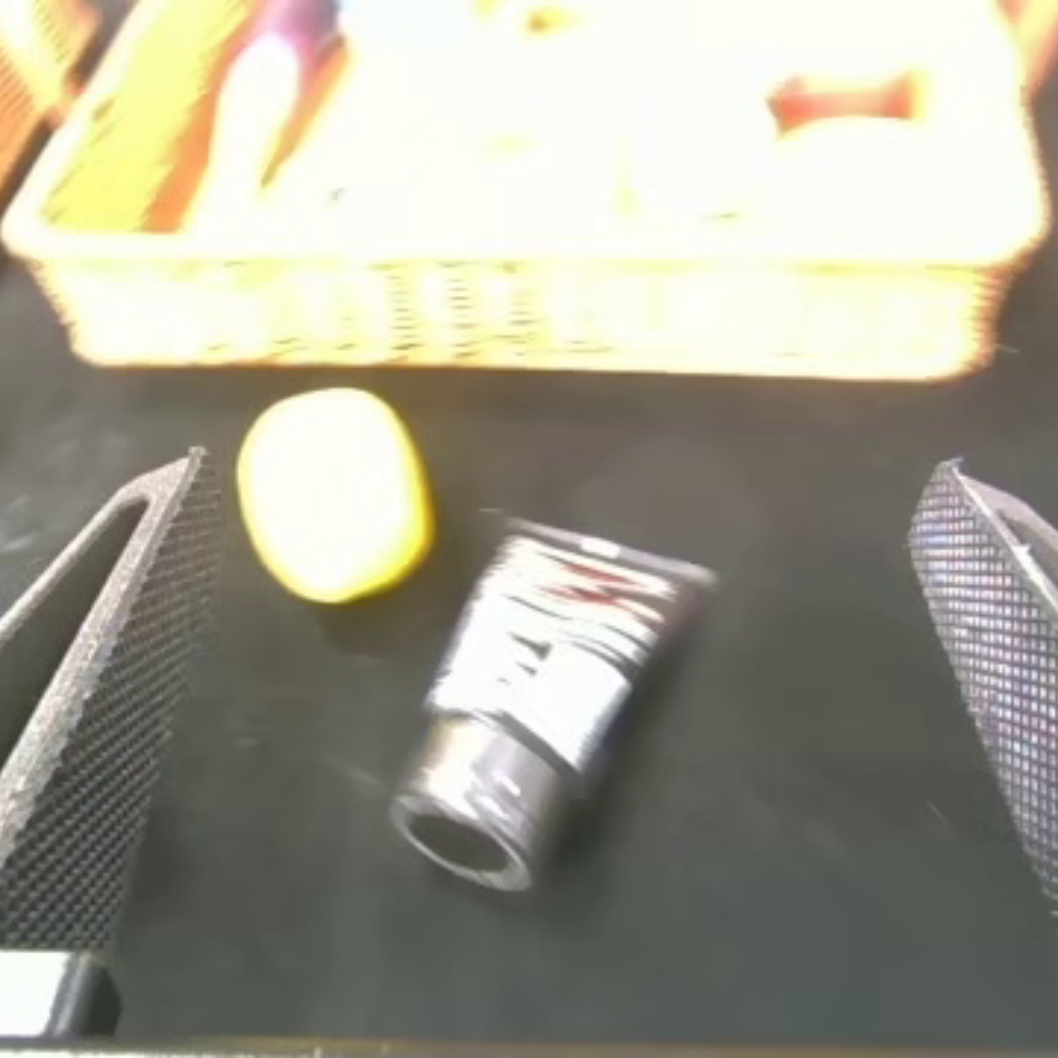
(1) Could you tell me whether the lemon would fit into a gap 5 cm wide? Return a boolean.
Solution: False
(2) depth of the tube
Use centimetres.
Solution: 31.9
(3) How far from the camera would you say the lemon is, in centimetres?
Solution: 32.6
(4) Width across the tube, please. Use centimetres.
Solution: 5.5
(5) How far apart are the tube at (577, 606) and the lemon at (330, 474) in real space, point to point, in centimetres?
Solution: 9.5
